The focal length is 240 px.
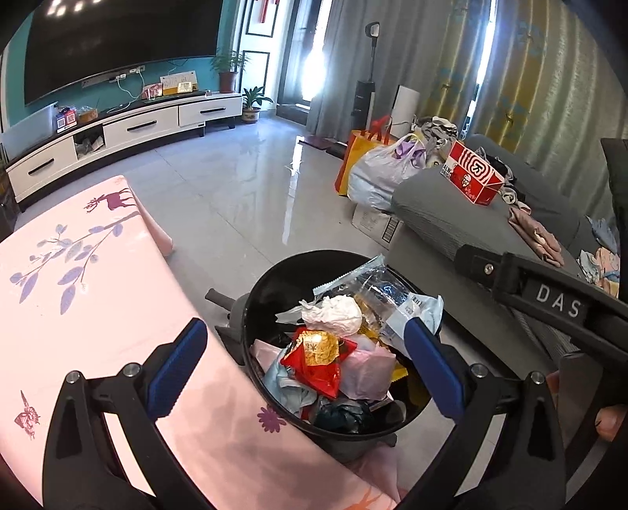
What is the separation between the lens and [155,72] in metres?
1.208

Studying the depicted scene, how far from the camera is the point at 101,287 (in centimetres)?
20.7

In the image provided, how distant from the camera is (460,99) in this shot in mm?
1122

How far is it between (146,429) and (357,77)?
7.143 ft

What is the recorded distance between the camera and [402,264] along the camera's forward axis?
0.732 metres

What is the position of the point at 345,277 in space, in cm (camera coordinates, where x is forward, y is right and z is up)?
(28.1, 4.7, -2.9)

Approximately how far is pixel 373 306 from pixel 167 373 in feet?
0.729

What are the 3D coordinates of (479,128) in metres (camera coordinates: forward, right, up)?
(1.111, 1.134, 0.812)

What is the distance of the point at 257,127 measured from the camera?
2.011 m

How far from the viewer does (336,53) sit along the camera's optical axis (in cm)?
149.0

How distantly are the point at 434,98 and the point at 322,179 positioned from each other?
1.045 metres

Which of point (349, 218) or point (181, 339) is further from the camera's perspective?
point (349, 218)

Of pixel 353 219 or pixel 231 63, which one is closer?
pixel 353 219

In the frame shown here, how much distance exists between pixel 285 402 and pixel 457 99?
185.1 centimetres

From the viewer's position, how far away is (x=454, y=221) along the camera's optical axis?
524 millimetres

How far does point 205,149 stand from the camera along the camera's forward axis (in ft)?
4.895

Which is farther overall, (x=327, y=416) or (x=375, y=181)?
(x=375, y=181)

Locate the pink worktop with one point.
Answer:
(79, 283)

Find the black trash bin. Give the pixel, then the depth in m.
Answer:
[271, 283], 0.268 m
